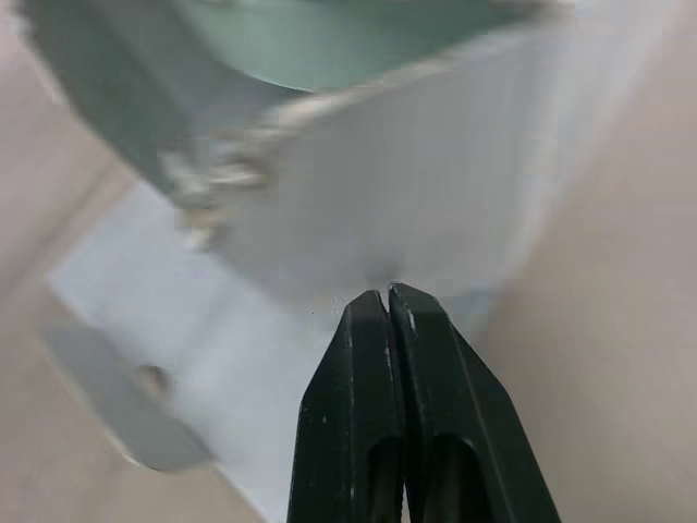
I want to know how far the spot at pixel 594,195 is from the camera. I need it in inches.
4.8 in

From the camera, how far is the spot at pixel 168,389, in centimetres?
13.7 cm

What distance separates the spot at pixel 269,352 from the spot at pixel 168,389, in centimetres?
3.7 cm

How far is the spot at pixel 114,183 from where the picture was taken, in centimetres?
19.1 cm

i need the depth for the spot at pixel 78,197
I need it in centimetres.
19.4 cm

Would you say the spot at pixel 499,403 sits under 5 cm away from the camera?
No

